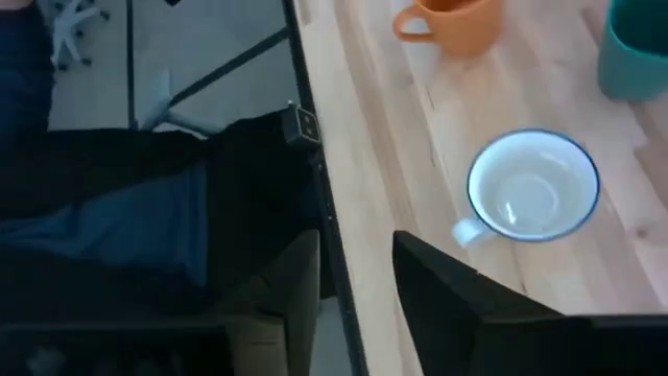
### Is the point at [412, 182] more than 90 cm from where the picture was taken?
Nope

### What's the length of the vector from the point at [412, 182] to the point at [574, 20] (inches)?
Estimated: 9.2 in.

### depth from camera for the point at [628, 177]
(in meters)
Close to 0.302 m.

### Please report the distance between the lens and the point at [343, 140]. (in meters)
About 0.448 m.

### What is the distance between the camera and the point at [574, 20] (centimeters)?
Around 34.5 cm.

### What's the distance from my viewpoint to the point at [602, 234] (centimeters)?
I'd say 30.4 cm.

